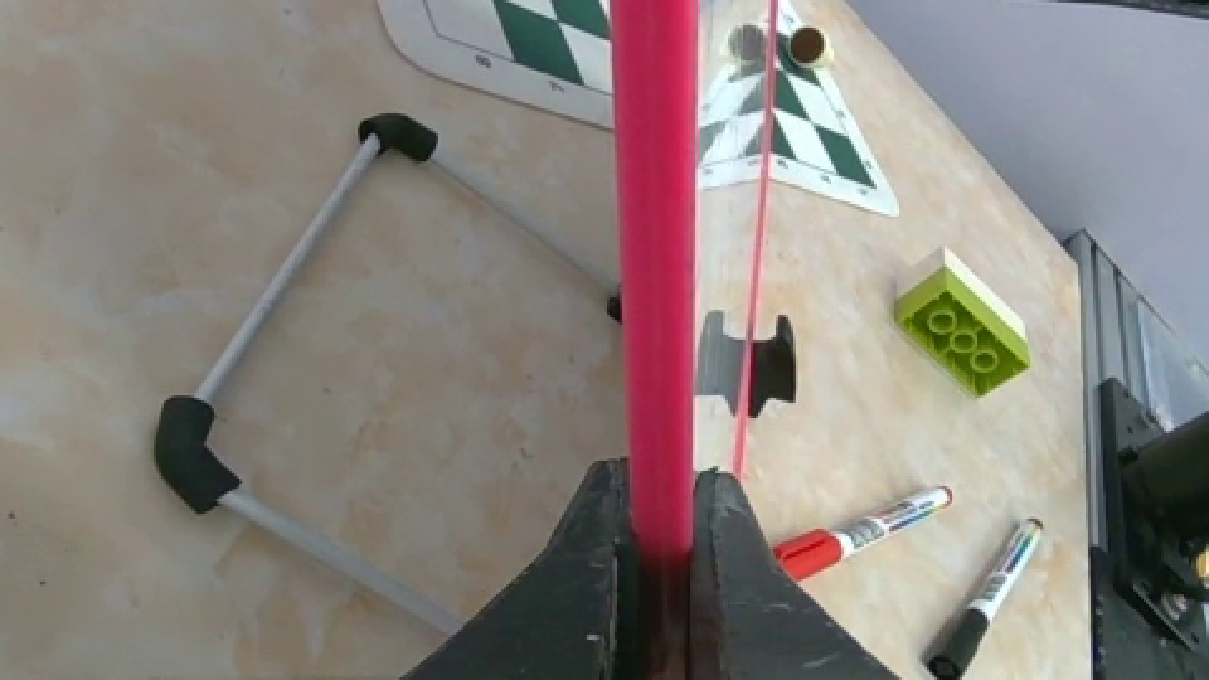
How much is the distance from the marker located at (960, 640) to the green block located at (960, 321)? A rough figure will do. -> About 0.18 metres, straight-line.
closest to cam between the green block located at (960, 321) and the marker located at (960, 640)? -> The marker is closest.
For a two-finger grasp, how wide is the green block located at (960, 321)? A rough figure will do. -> It measures about 0.04 metres.
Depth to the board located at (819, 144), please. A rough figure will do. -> Around 0.58 metres.
